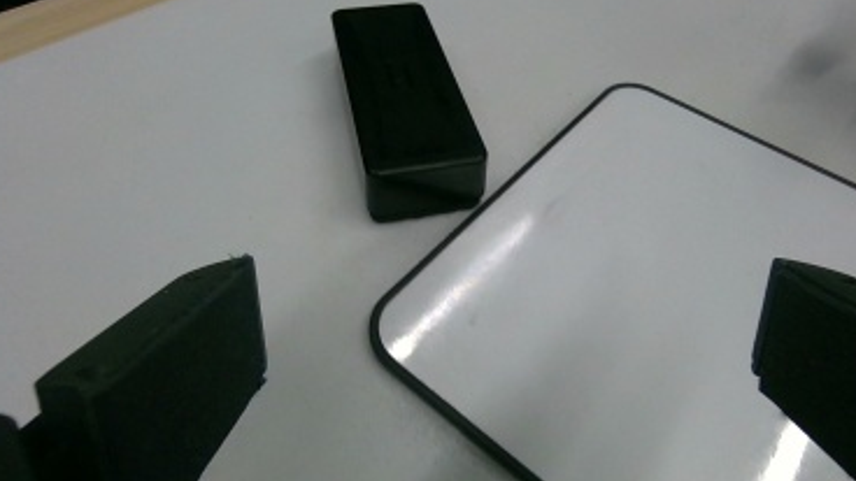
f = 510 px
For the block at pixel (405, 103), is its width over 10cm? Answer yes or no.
No
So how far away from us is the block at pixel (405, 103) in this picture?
About 0.217m
